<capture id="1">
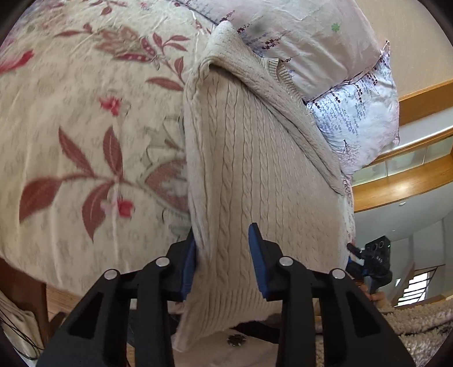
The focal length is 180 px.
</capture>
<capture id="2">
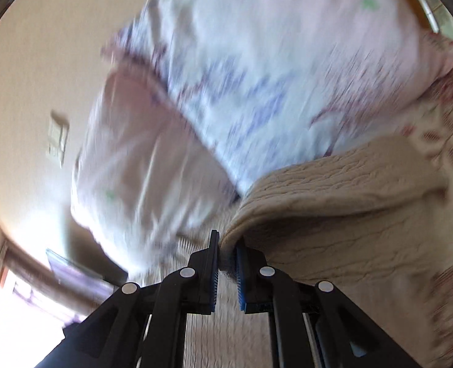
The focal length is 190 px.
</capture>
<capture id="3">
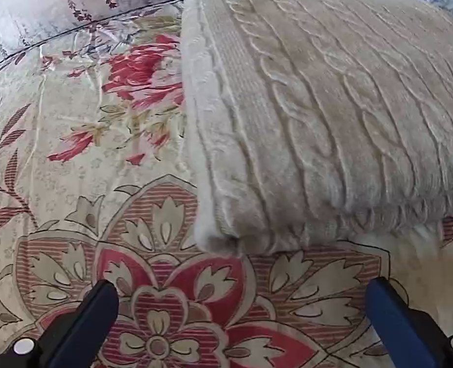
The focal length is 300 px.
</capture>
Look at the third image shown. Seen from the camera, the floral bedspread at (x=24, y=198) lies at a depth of one hundred fifty-five millimetres.
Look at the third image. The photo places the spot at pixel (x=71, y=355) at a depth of sixty-nine millimetres.
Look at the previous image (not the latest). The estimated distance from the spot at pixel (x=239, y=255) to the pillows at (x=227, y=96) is one hundred seventy-eight millimetres.
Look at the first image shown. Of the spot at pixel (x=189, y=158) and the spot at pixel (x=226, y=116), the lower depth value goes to the spot at pixel (x=189, y=158).
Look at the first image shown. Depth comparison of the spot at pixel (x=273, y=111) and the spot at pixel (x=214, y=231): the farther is the spot at pixel (x=273, y=111).
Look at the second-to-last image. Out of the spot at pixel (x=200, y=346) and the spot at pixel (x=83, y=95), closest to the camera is the spot at pixel (x=200, y=346).
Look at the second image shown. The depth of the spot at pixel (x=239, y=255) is ninety-one millimetres.
